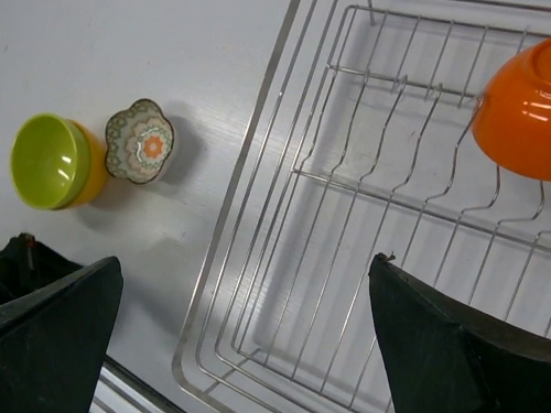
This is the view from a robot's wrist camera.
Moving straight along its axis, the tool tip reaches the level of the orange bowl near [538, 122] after 152 millimeters.
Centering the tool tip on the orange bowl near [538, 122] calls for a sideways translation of 192 millimeters right.
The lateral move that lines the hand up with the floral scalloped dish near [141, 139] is 141 millimeters left.
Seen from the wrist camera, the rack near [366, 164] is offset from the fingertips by 109 millimeters right.
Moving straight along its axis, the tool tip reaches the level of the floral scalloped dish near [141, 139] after 328 millimeters.
